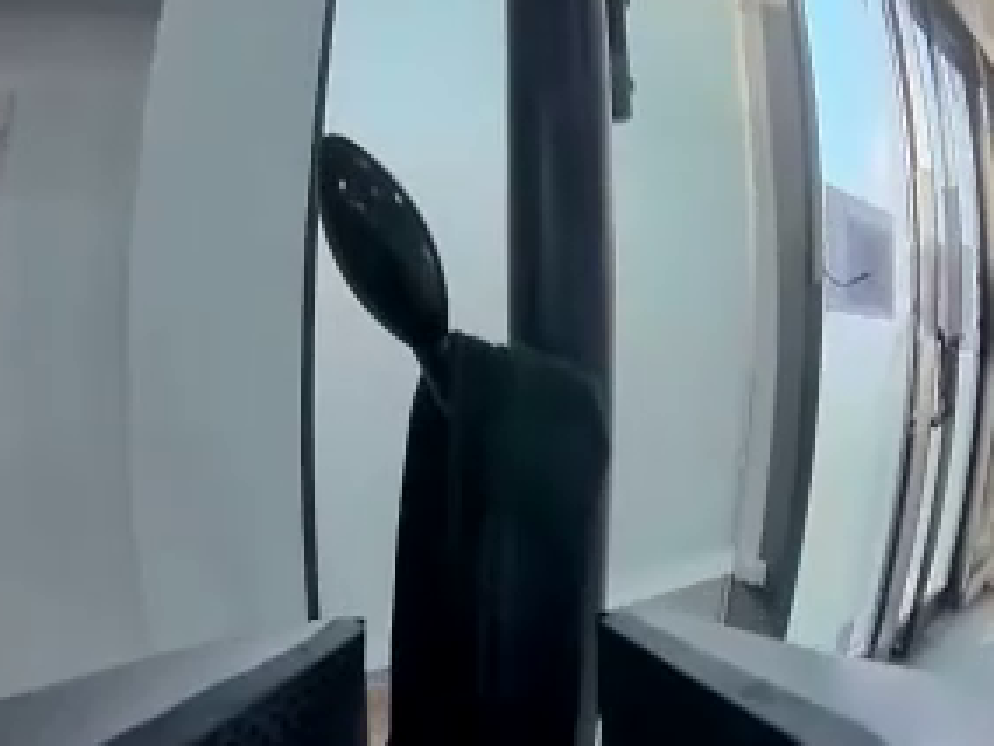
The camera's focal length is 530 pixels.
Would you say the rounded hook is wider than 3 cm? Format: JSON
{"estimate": false}
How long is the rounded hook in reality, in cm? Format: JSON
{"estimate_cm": 4.9}
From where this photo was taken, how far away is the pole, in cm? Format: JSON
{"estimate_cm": 10.6}
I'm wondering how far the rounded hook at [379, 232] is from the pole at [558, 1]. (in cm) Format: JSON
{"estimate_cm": 7.0}
